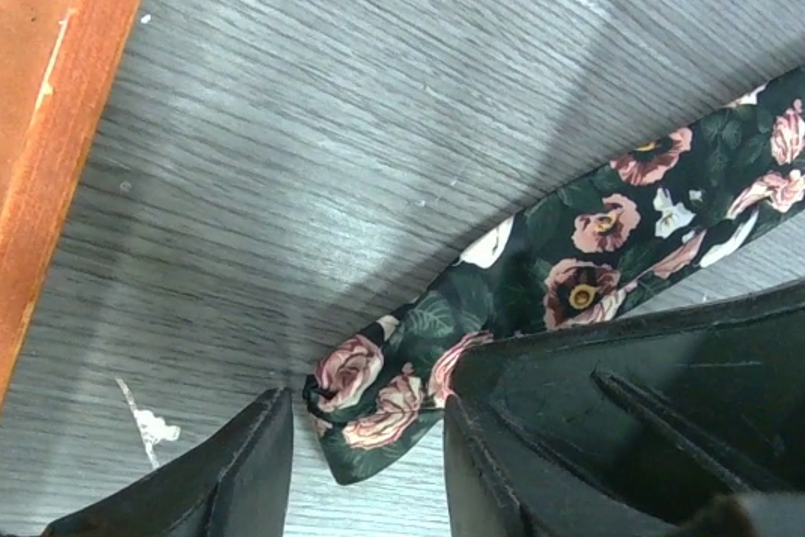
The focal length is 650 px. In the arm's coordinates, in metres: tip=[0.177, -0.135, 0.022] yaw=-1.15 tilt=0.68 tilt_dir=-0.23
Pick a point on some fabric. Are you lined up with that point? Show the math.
Fabric: pixel (644, 221)
Spot straight below the gripper: (361, 406)
Offset right in the image ≈ 0.079 m
Offset up in the image ≈ 0.037 m
Image right, in the arm's axes = (cos(yaw), sin(yaw)) = (cos(-1.15), sin(-1.15)) = (0.408, -0.913)
Image up, in the arm's axes = (-sin(yaw), cos(yaw)) = (0.913, 0.408)
Move = offset right · image right + offset up · image up = 0.079 · (0.408, -0.913) + 0.037 · (0.913, 0.408) = (0.066, -0.057) m
Goal = tip + move = (0.177, -0.135) + (0.066, -0.057) = (0.243, -0.192) m
Distance to move = √(0.066² + (-0.057)²) = 0.087 m
Lined up (within 0.02 m)? 0.087 ≥ 0.02, so no
